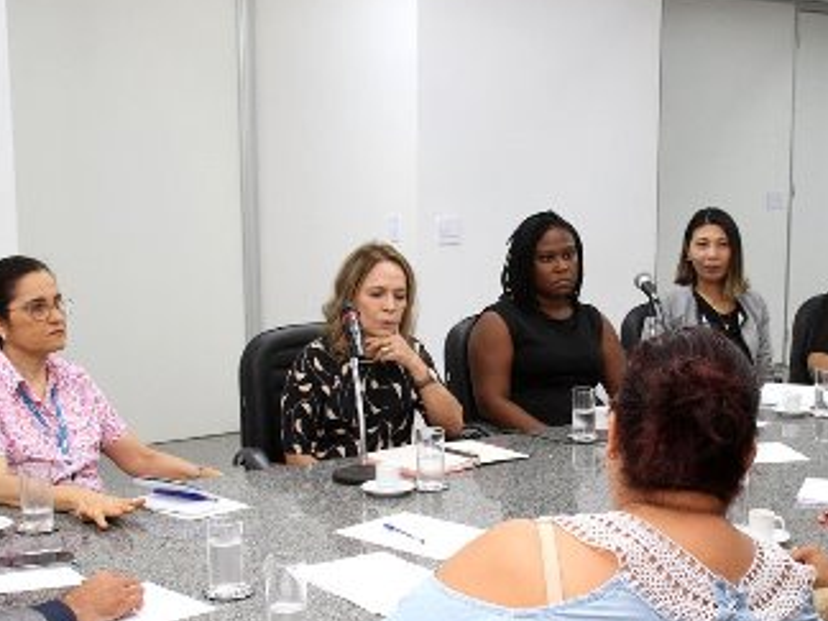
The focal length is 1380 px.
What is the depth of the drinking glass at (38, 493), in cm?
262.3
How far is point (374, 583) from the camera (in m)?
2.357
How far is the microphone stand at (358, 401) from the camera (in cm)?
313.3
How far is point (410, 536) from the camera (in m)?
2.645
